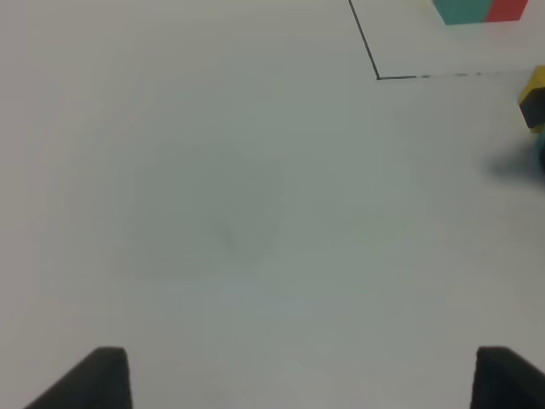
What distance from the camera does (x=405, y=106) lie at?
0.511 metres

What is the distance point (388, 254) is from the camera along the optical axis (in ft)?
1.365

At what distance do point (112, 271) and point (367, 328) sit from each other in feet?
0.543

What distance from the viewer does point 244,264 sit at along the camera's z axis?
1.324 ft

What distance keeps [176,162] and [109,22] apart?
0.173 m

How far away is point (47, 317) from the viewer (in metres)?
0.370

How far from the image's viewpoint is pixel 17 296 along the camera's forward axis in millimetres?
378

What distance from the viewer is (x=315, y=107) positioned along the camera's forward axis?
502 millimetres

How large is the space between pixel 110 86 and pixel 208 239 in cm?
16.9

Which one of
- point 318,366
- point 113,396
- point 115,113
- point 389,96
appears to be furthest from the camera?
point 389,96

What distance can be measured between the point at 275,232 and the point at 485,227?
15.2 cm

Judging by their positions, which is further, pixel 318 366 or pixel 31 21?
pixel 31 21

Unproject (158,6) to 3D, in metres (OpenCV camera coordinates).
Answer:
(-0.103, -0.180, 0.568)

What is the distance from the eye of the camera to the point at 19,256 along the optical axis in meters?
0.395

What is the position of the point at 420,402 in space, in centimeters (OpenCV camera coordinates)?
(8.6, 11.5, 35.3)

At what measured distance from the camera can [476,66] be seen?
55.1 centimetres

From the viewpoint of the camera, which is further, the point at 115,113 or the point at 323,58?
the point at 323,58

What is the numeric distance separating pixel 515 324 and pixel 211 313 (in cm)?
19.4

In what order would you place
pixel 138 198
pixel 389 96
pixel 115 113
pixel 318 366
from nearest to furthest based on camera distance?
pixel 318 366 → pixel 138 198 → pixel 115 113 → pixel 389 96

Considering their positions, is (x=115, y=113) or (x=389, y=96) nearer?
(x=115, y=113)

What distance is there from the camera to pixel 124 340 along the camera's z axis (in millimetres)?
364

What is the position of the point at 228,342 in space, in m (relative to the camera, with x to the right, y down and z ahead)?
(-0.026, 0.083, 0.368)

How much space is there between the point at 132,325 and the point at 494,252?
0.811 ft
